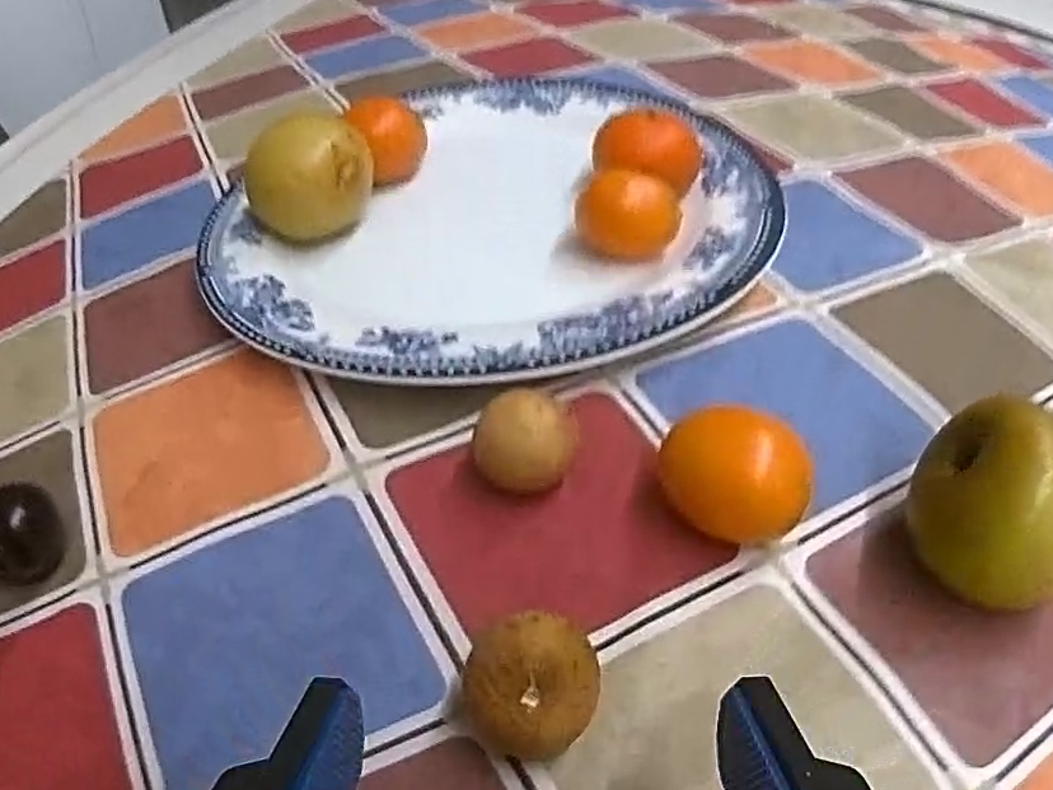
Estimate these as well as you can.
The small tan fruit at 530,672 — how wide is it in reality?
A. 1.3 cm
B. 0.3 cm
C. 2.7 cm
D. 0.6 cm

C

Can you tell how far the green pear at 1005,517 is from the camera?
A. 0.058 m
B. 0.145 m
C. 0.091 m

B

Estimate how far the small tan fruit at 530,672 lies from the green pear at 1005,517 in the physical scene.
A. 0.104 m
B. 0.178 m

A

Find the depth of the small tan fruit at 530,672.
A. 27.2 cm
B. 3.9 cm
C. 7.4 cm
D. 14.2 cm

D

